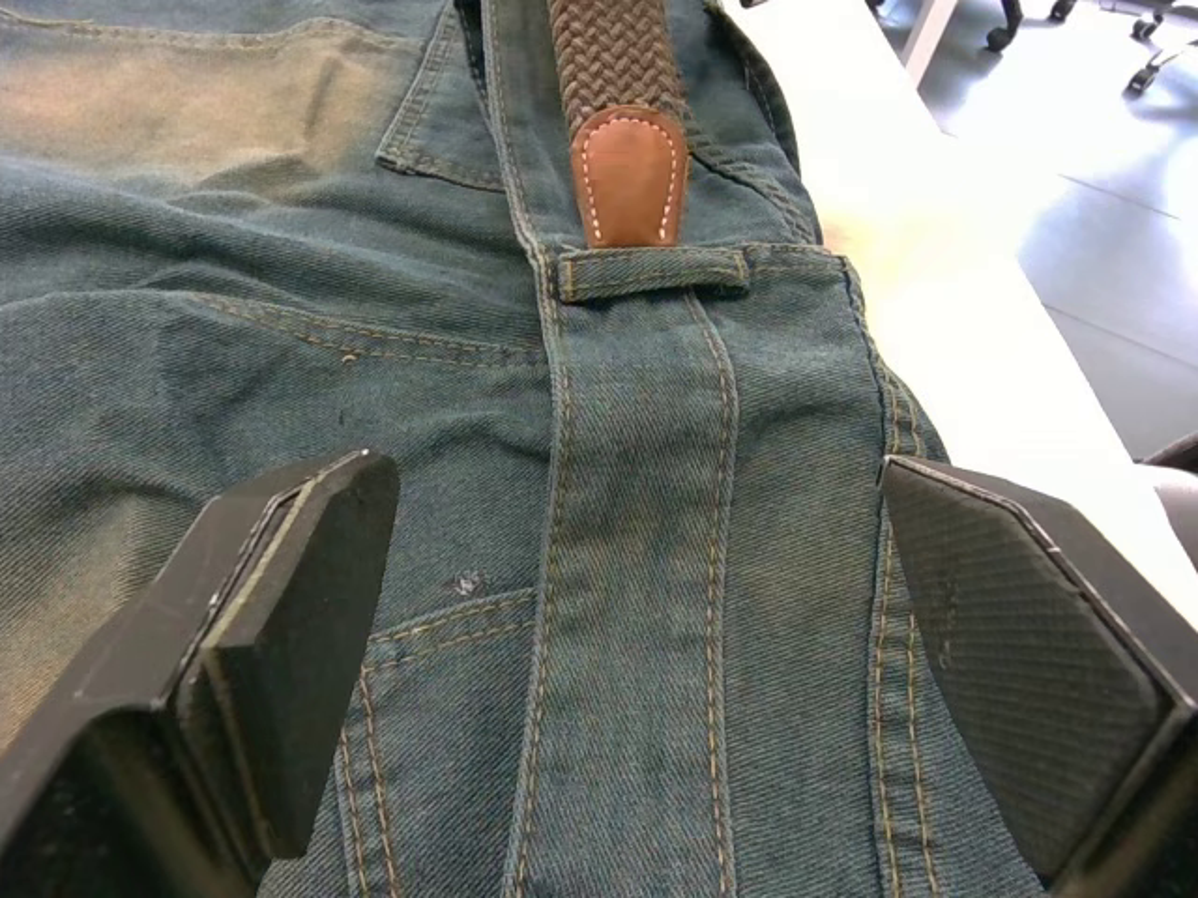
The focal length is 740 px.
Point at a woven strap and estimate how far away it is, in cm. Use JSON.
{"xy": [613, 51], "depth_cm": 21.6}
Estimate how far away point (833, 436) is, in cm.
20.1
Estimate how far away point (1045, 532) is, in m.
0.071
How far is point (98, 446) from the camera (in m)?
0.176
